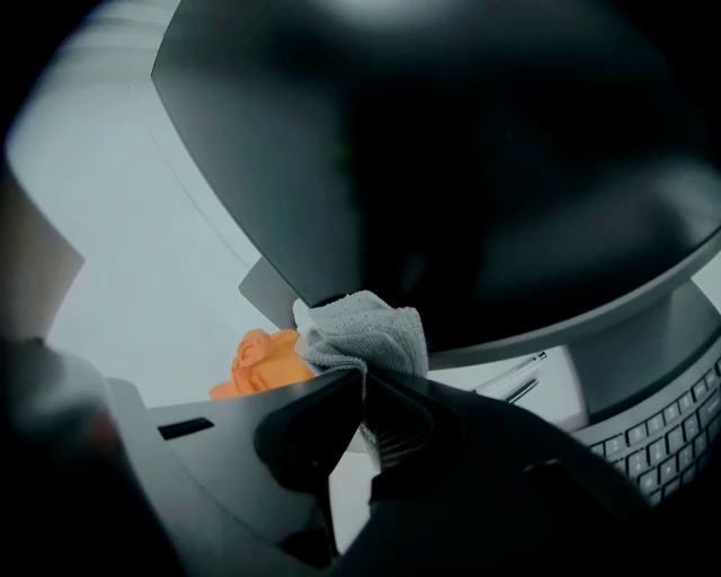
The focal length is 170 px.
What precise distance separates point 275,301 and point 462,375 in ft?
1.174

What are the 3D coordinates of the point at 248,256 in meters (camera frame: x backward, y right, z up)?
(-0.649, -0.497, 0.131)

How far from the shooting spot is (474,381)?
15.8 cm

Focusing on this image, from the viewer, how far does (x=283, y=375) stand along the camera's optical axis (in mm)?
248

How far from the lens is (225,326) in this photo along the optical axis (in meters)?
0.484

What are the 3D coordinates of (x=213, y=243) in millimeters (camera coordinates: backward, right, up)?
(-534, -591, 168)

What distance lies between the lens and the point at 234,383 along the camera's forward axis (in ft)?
0.710

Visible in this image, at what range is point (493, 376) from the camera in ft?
0.482

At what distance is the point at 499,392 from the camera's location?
0.430 ft

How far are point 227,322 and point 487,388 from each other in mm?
696

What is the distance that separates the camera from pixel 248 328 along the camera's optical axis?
54.5cm

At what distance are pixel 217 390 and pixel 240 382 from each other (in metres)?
0.052

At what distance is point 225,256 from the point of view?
565 millimetres

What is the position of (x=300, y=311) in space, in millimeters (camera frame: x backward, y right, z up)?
(-255, -99, -39)

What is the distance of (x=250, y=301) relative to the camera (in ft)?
1.129
